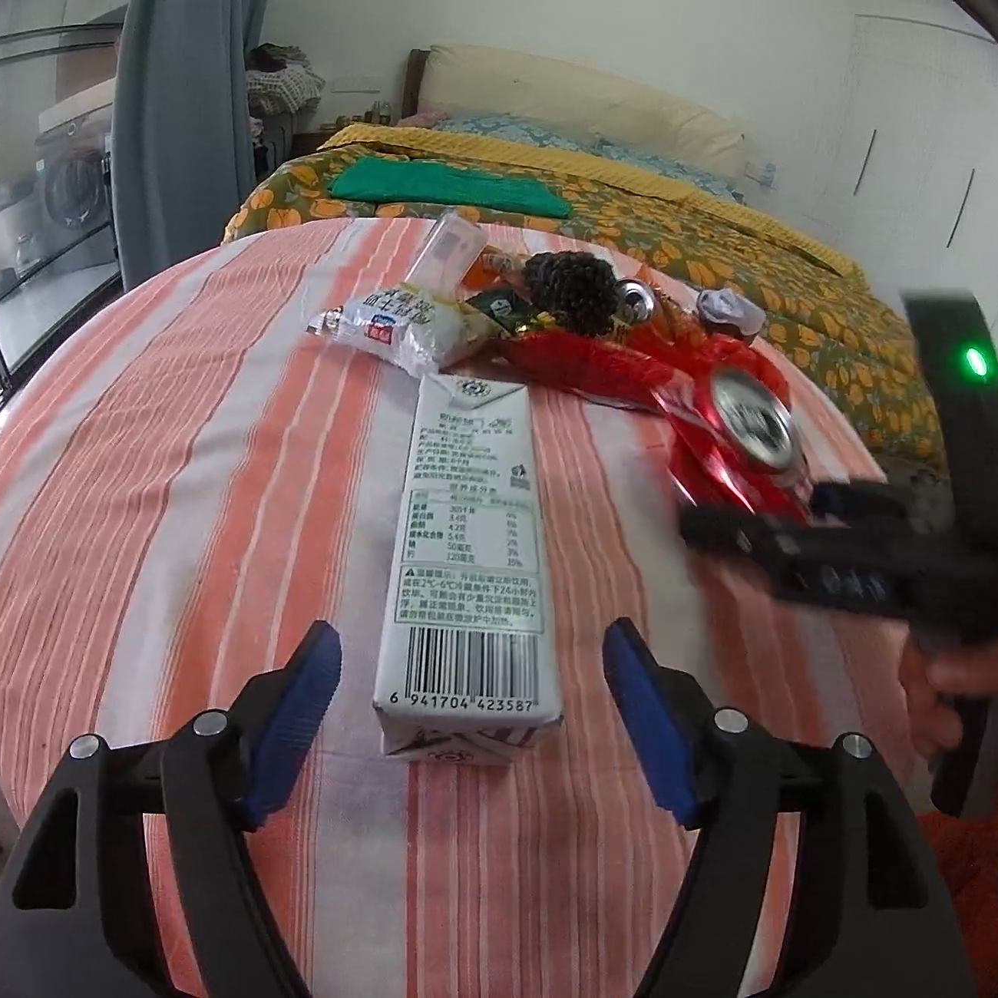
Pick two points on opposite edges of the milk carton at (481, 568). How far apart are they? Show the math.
Real span ≈ 3.8 cm
Opposite edges: (391, 566), (547, 571)
Span in pixels = √((547 − 391)² + (571 − 566)²) = 156 px
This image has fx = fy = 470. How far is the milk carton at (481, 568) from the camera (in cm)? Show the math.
Distance = focal length × real span ÷ span in pixels = 470 × 3.8 ÷ 156 = 11.4 cm
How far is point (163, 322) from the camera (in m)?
0.264
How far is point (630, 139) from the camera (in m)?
1.644
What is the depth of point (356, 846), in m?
0.102
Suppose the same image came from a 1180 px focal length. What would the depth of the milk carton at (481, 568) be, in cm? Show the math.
Distance = focal length × real span ÷ span in pixels = 1180 × 3.8 ÷ 156 = 28.7 cm
